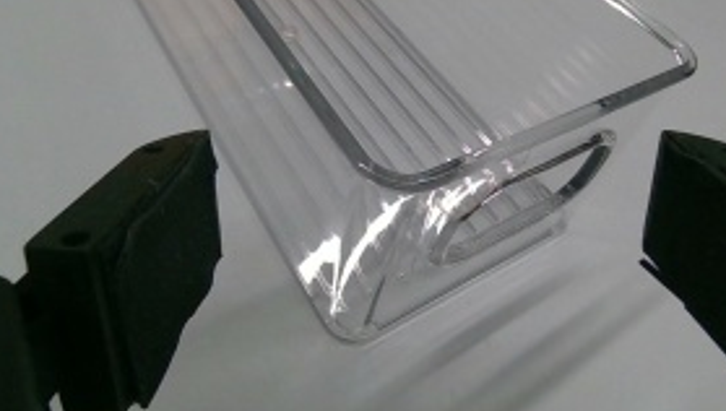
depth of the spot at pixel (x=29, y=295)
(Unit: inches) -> 2.8 inches.
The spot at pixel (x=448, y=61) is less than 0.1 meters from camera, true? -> Nope.
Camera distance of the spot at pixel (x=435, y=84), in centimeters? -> 22.5 centimeters.
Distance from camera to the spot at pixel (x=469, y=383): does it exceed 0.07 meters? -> Yep.
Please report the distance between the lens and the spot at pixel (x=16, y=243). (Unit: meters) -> 0.162 meters.
